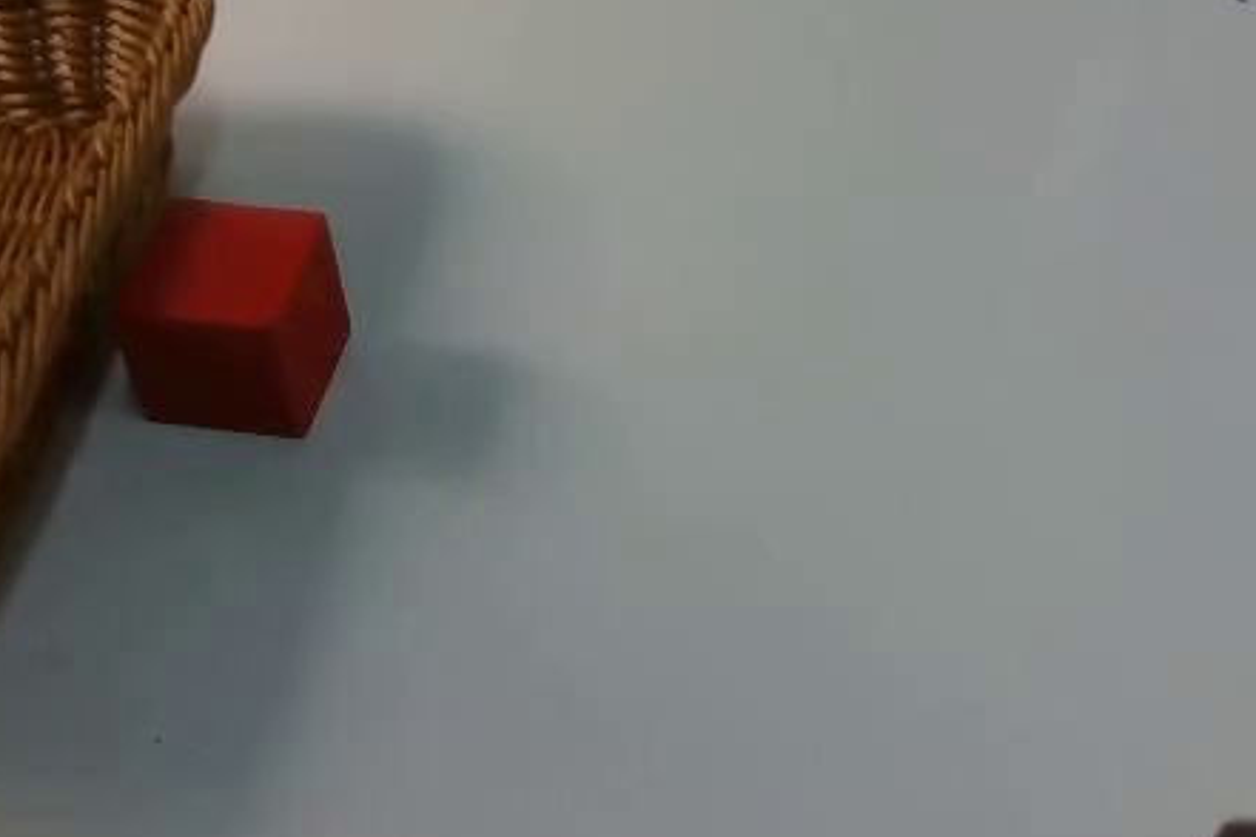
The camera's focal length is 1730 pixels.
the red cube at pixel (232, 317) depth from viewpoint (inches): 19.2
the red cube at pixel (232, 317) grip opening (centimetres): 7.3
